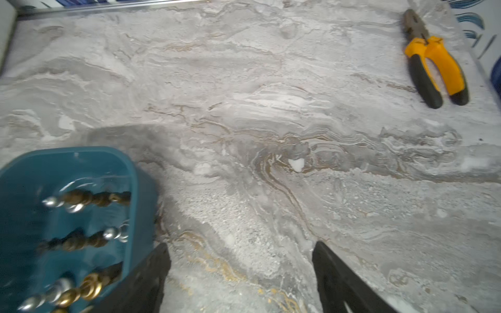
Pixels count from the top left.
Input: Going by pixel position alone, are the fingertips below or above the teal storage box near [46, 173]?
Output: The fingertips appear below the teal storage box near [46, 173] in the 2D image.
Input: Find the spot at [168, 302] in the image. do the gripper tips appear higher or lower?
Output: In the image, the gripper tips appear higher than the spot at [168, 302].
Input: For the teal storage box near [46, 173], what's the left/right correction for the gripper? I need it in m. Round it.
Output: From here, 0.24 m to the left.
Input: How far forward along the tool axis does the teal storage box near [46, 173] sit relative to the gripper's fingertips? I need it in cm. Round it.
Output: The teal storage box near [46, 173] is 12 cm ahead.
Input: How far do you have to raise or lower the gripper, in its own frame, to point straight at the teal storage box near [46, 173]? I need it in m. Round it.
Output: The up/down offset of the teal storage box near [46, 173] from the tool axis, in the tool frame, is 0.03 m down.
